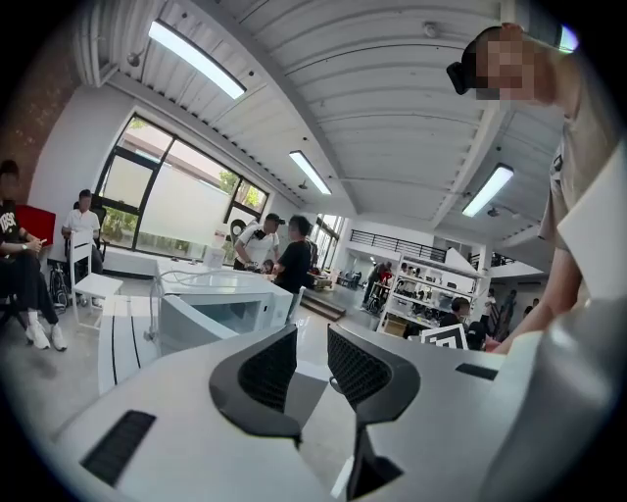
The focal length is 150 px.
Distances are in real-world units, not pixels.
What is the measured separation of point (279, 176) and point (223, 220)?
5.738ft

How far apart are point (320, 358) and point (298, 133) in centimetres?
330.6

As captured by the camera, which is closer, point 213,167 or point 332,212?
point 213,167

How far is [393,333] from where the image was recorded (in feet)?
8.498

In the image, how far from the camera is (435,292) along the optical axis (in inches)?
99.79

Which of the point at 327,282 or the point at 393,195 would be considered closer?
the point at 393,195

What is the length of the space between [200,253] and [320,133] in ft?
11.076

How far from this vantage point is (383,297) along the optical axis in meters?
3.771

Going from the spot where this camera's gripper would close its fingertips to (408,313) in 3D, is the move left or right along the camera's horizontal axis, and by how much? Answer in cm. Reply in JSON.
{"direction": "right", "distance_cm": 189.2}

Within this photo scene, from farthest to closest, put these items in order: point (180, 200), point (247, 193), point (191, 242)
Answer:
point (247, 193) > point (191, 242) > point (180, 200)

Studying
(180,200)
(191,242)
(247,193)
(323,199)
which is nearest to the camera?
(180,200)

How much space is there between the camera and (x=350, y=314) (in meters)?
3.446

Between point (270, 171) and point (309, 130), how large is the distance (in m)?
2.073

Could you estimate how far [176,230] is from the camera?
2.340 meters

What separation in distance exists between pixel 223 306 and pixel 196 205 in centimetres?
311.4

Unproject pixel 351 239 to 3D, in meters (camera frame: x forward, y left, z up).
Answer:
(5.848, -1.510, 0.498)

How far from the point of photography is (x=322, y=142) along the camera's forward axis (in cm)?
180.3

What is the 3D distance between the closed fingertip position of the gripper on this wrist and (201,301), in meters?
0.387

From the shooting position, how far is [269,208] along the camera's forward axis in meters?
3.862

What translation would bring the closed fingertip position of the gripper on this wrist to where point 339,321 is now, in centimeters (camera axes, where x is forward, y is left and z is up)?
(289.9, -54.8, -144.2)

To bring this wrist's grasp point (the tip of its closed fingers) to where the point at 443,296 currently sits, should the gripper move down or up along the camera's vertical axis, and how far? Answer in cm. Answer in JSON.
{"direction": "down", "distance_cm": 83.1}

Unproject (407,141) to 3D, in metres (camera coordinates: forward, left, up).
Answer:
(1.418, -1.168, 1.384)

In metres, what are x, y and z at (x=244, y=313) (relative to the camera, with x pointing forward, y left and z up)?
(0.540, 0.279, -0.247)

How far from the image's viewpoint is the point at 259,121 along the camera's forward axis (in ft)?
5.652

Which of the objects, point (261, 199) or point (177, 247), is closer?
point (177, 247)

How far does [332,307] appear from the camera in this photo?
3.344m

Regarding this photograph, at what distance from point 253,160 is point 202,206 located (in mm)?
1528
